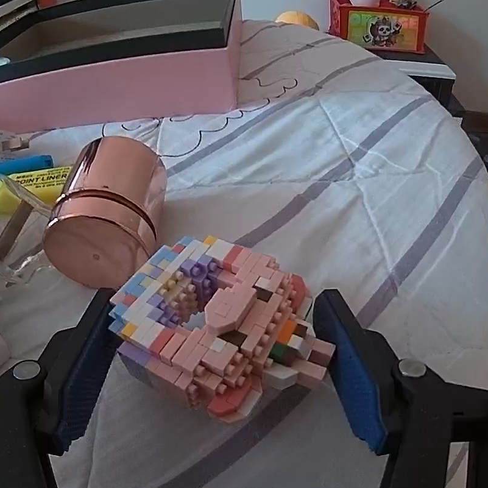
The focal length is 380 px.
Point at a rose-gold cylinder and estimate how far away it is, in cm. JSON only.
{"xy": [102, 226], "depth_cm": 13.1}
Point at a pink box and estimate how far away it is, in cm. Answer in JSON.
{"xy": [170, 83], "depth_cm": 23.7}
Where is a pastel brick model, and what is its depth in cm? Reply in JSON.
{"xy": [251, 344], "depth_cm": 8.7}
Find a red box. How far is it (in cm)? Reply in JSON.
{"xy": [380, 28], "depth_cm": 106.8}
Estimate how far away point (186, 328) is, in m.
0.100
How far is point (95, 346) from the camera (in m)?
0.088
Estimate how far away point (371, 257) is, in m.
0.144
